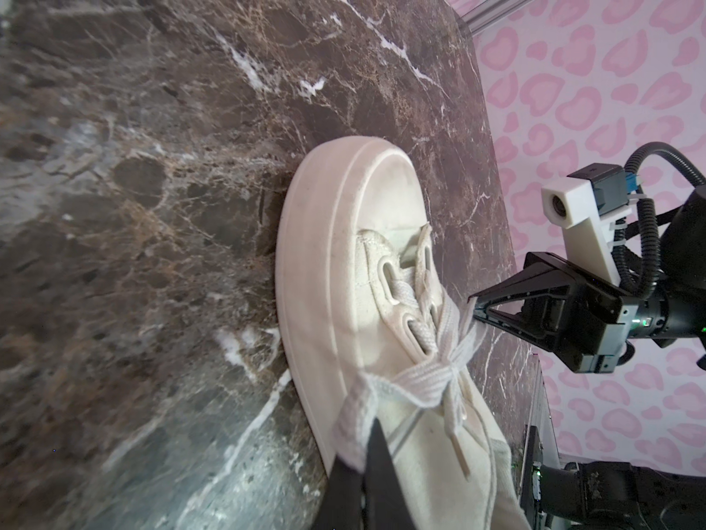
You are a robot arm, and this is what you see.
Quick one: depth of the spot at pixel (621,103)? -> About 21 inches.
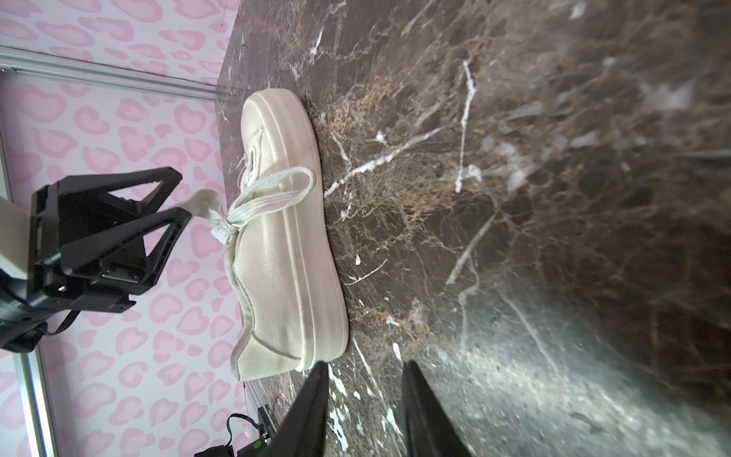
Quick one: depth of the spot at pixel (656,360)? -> About 3 inches.
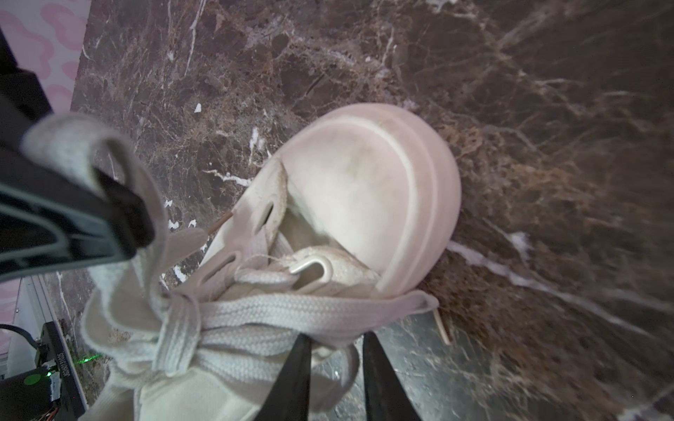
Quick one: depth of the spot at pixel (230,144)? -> About 8 inches.
